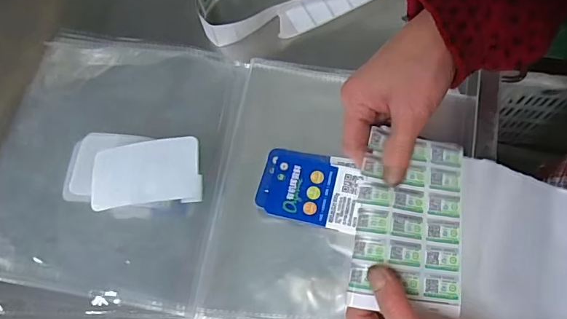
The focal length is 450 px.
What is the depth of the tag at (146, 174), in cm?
40.0
